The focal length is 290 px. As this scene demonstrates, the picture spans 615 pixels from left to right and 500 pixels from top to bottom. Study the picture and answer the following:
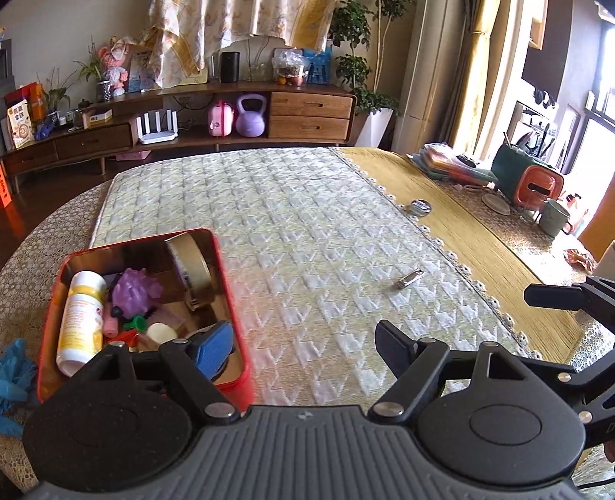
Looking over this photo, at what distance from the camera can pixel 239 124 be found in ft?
5.086

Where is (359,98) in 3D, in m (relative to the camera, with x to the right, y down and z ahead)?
(0.340, -0.981, 1.577)

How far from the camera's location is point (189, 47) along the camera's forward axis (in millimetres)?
1282

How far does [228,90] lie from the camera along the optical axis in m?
1.415

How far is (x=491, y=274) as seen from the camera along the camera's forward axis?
389mm

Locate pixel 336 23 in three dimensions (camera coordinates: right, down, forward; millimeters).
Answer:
(195, -1415, 1318)

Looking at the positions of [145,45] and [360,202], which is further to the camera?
[145,45]

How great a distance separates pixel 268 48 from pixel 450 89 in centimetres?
122.0

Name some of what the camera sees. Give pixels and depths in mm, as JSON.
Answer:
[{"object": "purple spiky toy", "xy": [137, 292], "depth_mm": 238}, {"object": "round gold case", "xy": [420, 207], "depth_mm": 486}, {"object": "red tin", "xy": [147, 307], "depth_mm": 247}, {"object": "quilted mat", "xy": [308, 239], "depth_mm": 404}]

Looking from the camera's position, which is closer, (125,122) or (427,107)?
(125,122)

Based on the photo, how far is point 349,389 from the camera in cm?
24.1

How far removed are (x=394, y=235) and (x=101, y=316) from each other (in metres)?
0.409

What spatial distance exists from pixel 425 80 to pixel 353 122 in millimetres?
576

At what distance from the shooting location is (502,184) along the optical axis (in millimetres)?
623

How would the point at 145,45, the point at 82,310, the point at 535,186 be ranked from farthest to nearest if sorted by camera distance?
the point at 145,45
the point at 535,186
the point at 82,310

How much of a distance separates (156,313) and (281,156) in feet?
1.534

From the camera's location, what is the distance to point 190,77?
56.47 inches

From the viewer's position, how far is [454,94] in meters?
1.426
